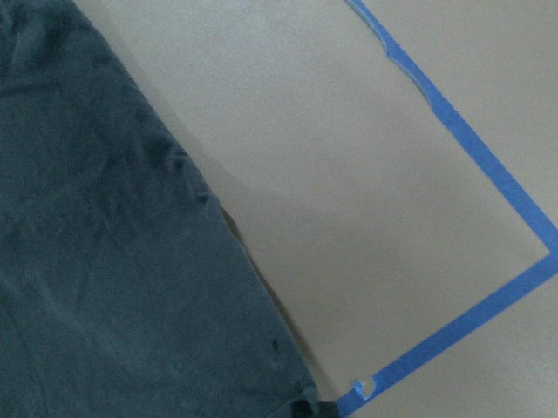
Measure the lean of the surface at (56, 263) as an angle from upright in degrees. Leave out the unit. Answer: 85
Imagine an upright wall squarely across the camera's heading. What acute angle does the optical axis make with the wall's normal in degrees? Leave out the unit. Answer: 78
